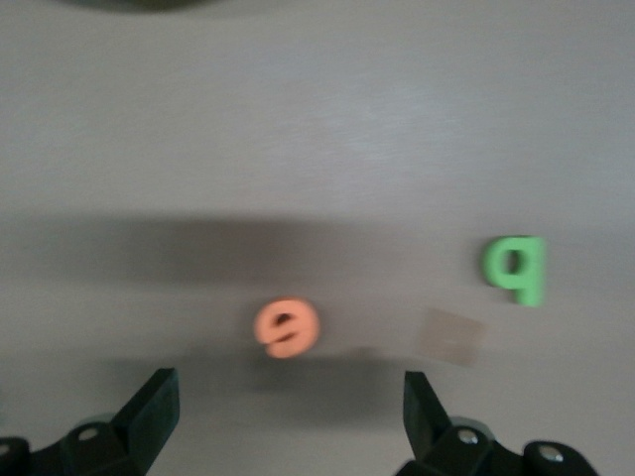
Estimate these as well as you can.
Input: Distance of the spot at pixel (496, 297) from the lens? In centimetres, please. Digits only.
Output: 18.2
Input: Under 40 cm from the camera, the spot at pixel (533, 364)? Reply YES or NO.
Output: YES
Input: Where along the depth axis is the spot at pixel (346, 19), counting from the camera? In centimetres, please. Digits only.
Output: 16.4
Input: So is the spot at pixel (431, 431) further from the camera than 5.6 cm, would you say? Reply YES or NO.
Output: YES
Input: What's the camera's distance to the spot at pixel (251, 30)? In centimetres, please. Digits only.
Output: 16.2
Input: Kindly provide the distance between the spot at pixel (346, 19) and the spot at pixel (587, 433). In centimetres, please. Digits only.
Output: 23.2
